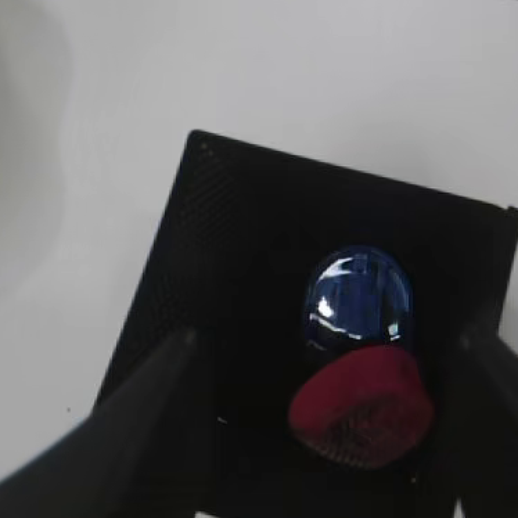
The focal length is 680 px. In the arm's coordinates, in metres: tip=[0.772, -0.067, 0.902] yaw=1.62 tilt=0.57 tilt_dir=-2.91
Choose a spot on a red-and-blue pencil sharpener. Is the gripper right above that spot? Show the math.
Red-and-blue pencil sharpener: pixel (358, 377)
Going straight down, the gripper lands at: (325, 343)
Gap right in the image: about 0.006 m
Gap up in the image: about -0.005 m
Image right, in the arm's axes = (cos(yaw), sin(yaw)) = (cos(1.62), sin(1.62)) = (-0.049, 0.999)
Image up, in the arm's axes = (-sin(yaw), cos(yaw)) = (-0.999, -0.049)
Move = gap right * image right + gap up * image up = 0.006 * (-0.049, 0.999) + (-0.005) * (-0.999, -0.049) = (0.005, 0.006) m
Target = tip + move = (0.772, -0.067) + (0.005, 0.006) = (0.777, -0.061) m
Distance to move = sqrt(0.005^2 + 0.006^2) = 0.008 m
Lined up (within 0.02 m)? 0.008 < 0.02, so yes
